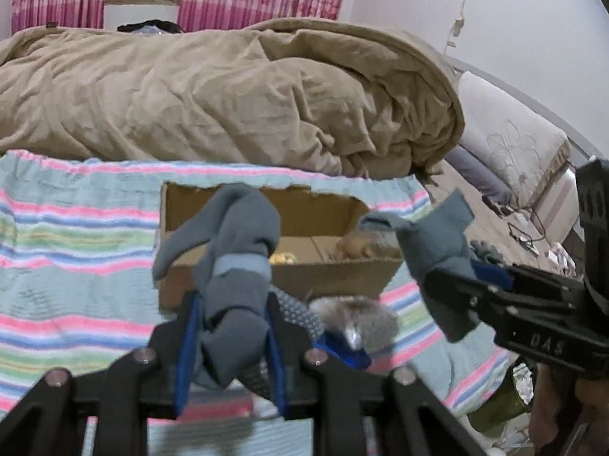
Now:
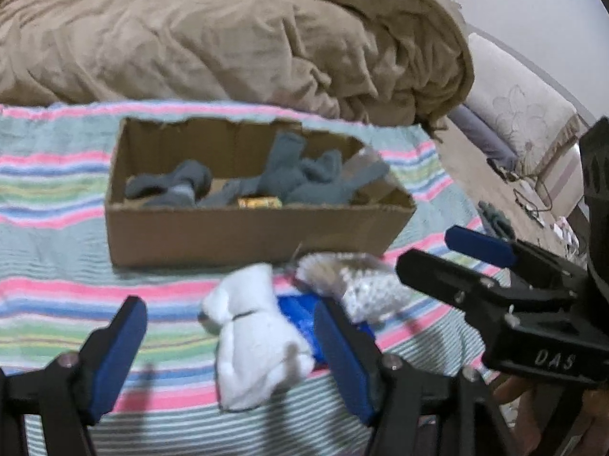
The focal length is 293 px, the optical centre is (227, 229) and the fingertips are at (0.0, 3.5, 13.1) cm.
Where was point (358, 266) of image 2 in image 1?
[356, 306]
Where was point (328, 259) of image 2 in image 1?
[332, 302]
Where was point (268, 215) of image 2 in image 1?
[286, 269]
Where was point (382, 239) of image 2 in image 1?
[377, 284]
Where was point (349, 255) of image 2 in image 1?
[349, 298]
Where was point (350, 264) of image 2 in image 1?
[350, 305]
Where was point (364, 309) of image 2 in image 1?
[362, 340]
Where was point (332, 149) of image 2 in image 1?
[336, 208]
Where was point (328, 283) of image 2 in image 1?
[332, 320]
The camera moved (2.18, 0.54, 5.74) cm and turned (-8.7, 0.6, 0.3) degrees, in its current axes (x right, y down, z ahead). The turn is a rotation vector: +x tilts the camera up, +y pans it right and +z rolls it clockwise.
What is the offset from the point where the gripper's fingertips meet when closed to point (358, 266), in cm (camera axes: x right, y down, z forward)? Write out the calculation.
Match in image 1: (356, 306)
Lens distortion: too large to triangulate
Depth ≈ 20.1 cm
Right of the camera ≈ 9.7 cm
Down from the camera ≈ 2.7 cm
Offset = (right, down, depth) - fingertips = (9.7, 2.7, 20.1) - (0.0, 3.5, 13.1) = (9.7, -0.8, 7.0) cm
Between the fingers? no
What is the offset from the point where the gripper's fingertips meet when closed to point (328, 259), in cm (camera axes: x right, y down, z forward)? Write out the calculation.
Match in image 1: (332, 302)
Lens distortion: small
With the camera's turn undone = (332, 302) rotated by (8.7, -0.6, -0.3) degrees = (326, 255)
Shift in y = 255 - 259 = -4 px, too small to triangulate
Depth ≈ 21.3 cm
Right of the camera ≈ 7.6 cm
Down from the camera ≈ 2.3 cm
Offset = (right, down, depth) - fingertips = (7.6, 2.3, 21.3) - (0.0, 3.5, 13.1) = (7.6, -1.2, 8.2) cm
Between the fingers? no
